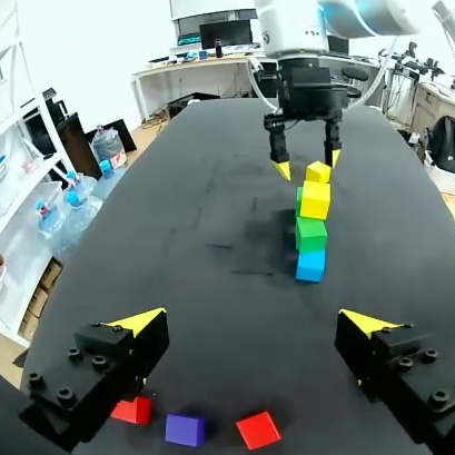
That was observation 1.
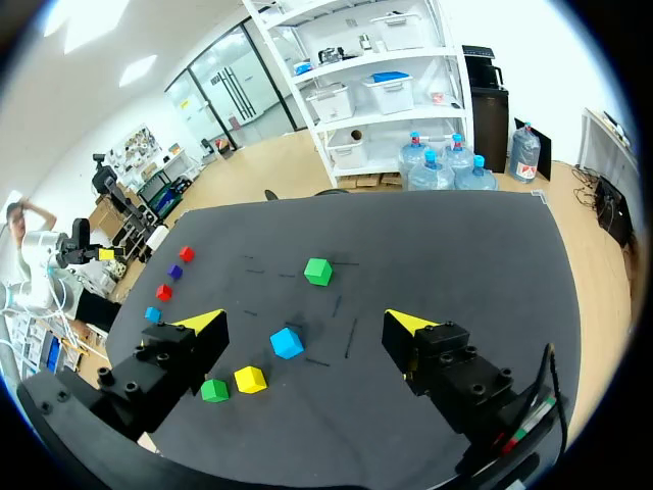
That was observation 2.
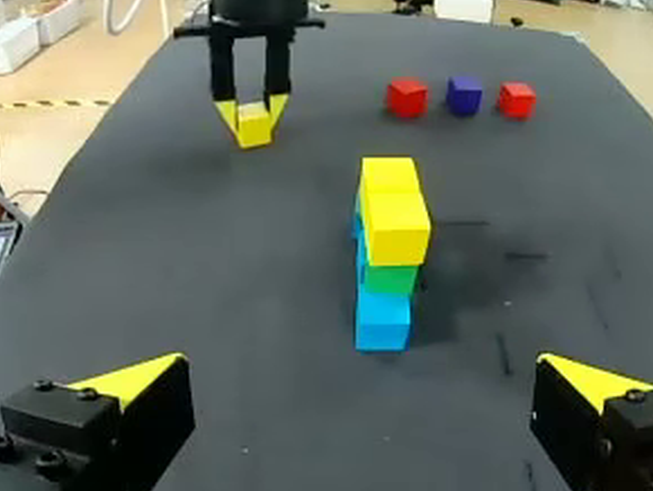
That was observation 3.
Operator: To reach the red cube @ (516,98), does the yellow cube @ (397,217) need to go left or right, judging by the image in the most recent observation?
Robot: right
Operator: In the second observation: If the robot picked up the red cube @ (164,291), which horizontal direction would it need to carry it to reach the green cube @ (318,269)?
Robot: right
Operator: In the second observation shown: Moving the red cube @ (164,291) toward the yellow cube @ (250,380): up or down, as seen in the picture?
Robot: down
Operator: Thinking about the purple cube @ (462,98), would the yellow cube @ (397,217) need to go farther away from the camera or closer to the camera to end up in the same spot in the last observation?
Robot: farther
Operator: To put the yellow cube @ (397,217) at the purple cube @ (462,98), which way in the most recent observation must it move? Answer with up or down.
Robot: up
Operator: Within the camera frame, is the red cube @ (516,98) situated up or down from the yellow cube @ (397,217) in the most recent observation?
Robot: up
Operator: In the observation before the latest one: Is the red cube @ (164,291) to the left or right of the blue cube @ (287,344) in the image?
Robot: left
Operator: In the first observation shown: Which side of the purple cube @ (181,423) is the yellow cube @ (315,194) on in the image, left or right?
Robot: right
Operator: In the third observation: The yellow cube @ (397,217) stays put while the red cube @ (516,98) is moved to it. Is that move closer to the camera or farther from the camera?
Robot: closer
